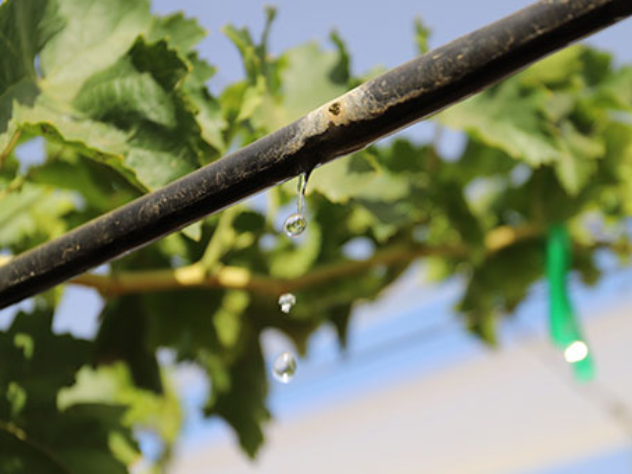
<question>Measure how far the green plastic tie at [561, 300] and the hanging water droplet at [297, 217] are from each other. A rough figure will do. Answer in a sentence.</question>
<answer>The distance from the green plastic tie at [561, 300] to the hanging water droplet at [297, 217] is 28 cm.</answer>
<question>Identify the one closer to the camera: the hanging water droplet at [297, 217] or the green plastic tie at [561, 300]. Answer in a sentence.</question>
<answer>Between the hanging water droplet at [297, 217] and the green plastic tie at [561, 300], the lens is nearest to the hanging water droplet.</answer>
<question>Compute the norm of the vector from the spot at pixel [425, 196] to the spot at pixel [631, 95]. A rough figure will do. Answer in a sentence.</question>
<answer>The spot at pixel [631, 95] lies at a distance from the spot at pixel [425, 196] of about 12 cm.</answer>
<question>Depth of the spot at pixel [631, 95] from the viewer? A rough figure will do. Answer in a sentence.</question>
<answer>The distance from the camera to the spot at pixel [631, 95] is 65 cm.</answer>
<question>How far into the scene is the spot at pixel [425, 196], counting from the camera? A rough figure will do. Answer in a sentence.</question>
<answer>From the look of it, the spot at pixel [425, 196] is 63 cm from the camera.</answer>
